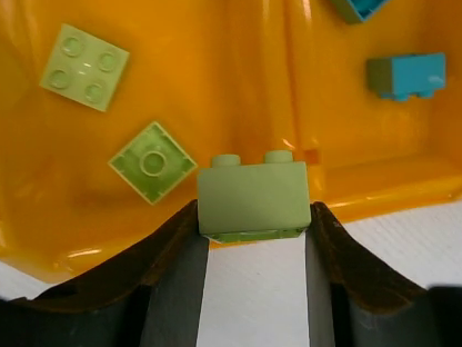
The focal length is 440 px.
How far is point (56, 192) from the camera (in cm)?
21.3
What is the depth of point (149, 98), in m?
0.23
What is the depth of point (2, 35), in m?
0.18
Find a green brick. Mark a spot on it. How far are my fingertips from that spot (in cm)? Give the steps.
Where the fingertips would meet: at (253, 211), depth ~ 14.9 cm
Green brick: at (86, 66), depth ~ 20.1 cm
Forward = object depth - fingertip depth = 20.1 - 14.9 = 5.2 cm
Right of the fingertips ~ -8.0 cm
Down from the fingertips ~ -6.1 cm
Total distance = sqrt(forward**2 + right**2 + down**2) = sqrt(5.2**2 + (-8.0)**2 + (-6.1)**2) = 11.3 cm
